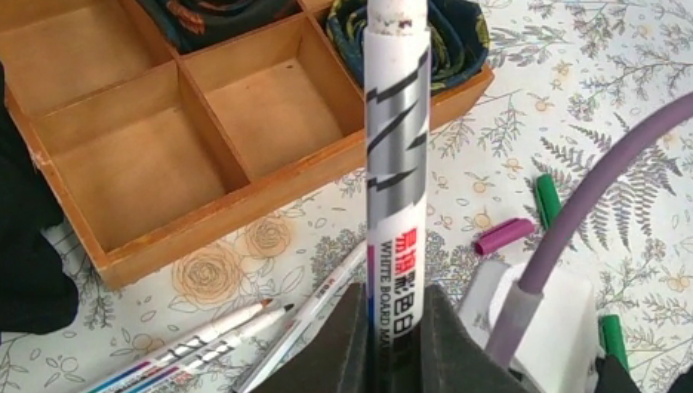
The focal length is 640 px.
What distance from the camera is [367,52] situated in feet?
0.30

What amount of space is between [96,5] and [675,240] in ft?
1.41

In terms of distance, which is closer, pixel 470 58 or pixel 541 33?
pixel 470 58

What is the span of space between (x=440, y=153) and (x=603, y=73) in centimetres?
16.5

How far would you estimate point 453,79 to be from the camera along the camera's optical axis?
38.4 centimetres

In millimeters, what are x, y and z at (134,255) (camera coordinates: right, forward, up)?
(-106, 330, -30)

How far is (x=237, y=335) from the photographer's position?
14.36 inches

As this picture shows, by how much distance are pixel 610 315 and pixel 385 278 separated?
1.152 feet

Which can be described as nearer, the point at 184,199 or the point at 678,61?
the point at 184,199

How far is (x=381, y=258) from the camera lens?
106 mm

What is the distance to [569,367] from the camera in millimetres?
224

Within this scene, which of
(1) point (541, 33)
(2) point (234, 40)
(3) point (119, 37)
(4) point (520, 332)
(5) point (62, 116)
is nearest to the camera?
(4) point (520, 332)

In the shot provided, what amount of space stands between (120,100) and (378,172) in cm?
30.5

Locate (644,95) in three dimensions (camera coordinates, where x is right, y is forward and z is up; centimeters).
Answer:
(23.9, 49.1, 8.1)

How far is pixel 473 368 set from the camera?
9.1cm

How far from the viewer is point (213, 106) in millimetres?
410

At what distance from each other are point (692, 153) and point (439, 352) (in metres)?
0.47

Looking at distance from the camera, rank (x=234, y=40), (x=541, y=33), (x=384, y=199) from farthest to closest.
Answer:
(x=541, y=33) > (x=234, y=40) > (x=384, y=199)

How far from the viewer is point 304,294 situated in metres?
0.38

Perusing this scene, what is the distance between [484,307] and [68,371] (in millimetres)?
232

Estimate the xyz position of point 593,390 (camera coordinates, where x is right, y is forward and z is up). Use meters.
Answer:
(0.103, 0.256, -0.081)

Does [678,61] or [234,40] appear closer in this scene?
[234,40]

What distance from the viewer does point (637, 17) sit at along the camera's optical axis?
52.1 centimetres
